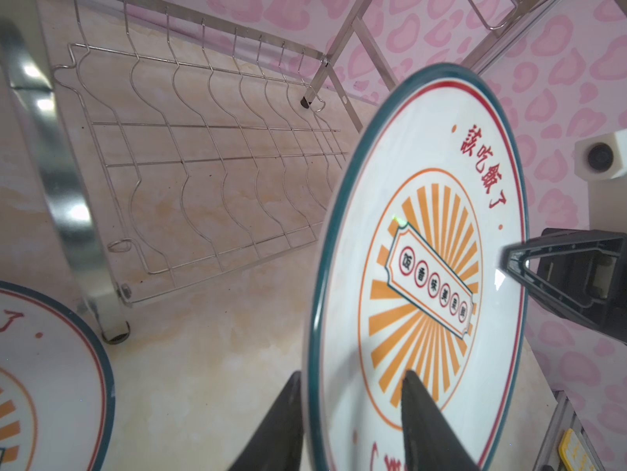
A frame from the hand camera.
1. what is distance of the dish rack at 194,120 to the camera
It's 31.2 centimetres away.
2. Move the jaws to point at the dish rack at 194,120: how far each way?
18.4 centimetres to the left and 6.2 centimetres up should do it.
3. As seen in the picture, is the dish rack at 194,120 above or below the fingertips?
The dish rack at 194,120 appears above the fingertips in the picture.
